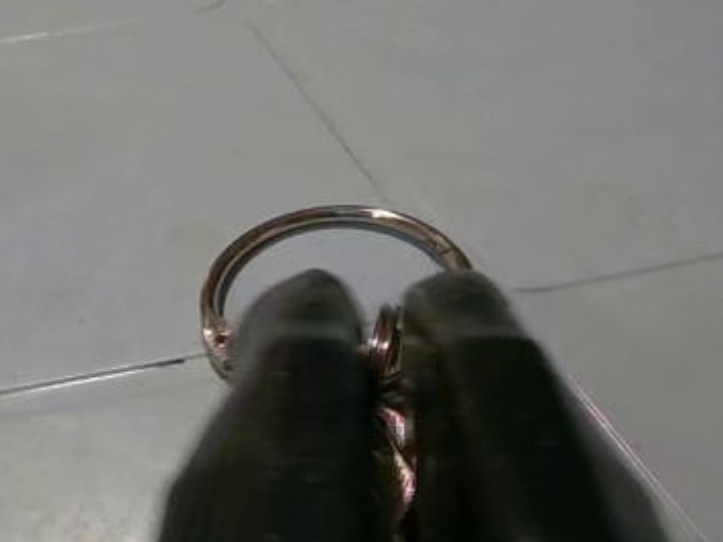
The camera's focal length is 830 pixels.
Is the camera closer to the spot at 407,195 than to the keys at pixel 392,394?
Nope.
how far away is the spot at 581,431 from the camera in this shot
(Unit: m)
About 0.081 m.
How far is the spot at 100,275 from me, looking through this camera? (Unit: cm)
The spot at 100,275 sits about 13.5 cm away.
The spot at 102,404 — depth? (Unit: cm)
11.6 cm, roughly.
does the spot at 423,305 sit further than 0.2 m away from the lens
Nope.
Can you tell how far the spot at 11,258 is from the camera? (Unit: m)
0.140 m from the camera.
